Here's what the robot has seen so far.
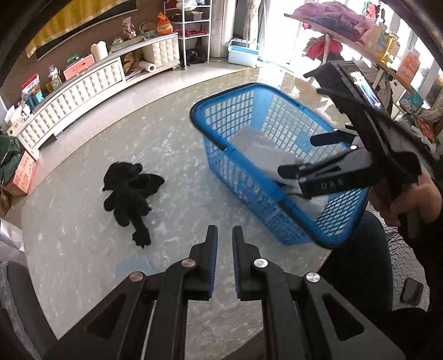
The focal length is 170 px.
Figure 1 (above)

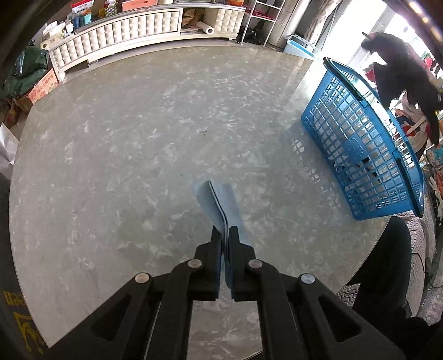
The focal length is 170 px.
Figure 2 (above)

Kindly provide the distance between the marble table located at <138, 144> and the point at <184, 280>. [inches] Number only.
7.6
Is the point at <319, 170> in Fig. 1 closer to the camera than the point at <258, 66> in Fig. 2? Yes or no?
Yes.
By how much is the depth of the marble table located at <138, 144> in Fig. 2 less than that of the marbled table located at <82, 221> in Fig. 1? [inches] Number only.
2.3
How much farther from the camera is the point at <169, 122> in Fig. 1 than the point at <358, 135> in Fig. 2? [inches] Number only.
9.0
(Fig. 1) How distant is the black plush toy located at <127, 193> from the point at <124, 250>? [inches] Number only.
4.0
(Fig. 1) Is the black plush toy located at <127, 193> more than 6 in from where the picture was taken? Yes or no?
Yes.
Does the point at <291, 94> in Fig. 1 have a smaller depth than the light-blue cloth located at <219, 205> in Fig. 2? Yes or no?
No.
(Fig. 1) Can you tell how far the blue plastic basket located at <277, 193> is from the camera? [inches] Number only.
6.6
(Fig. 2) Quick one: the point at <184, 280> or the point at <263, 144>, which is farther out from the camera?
point at <263, 144>
